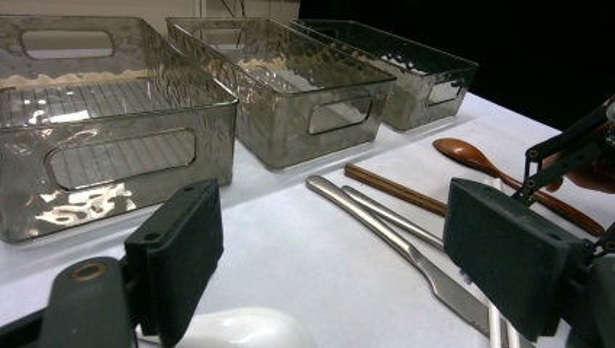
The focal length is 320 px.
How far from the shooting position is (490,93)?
3.660 feet

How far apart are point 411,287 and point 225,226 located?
13.7 cm

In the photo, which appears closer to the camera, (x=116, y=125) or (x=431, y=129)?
(x=116, y=125)

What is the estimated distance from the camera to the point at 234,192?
0.261 m

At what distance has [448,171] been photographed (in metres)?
0.344

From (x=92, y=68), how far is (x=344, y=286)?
387 millimetres

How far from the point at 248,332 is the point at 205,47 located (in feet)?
0.915

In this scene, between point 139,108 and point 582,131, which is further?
point 139,108

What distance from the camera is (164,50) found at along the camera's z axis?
0.330 m

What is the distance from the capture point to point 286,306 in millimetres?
187

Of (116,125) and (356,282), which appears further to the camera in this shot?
(356,282)

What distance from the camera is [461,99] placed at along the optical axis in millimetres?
460

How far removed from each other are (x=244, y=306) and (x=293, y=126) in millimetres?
151

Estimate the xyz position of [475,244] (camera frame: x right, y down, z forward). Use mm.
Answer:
(47, 19, 87)

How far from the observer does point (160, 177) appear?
220 mm

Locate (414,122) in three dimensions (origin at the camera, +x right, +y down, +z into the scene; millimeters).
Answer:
(137, -67, 404)

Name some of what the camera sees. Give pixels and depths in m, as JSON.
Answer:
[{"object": "brown spoon", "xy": [463, 154], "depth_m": 0.360}, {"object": "white ceramic spoon", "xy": [247, 329], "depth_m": 0.165}]

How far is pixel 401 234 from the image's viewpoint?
25.2cm
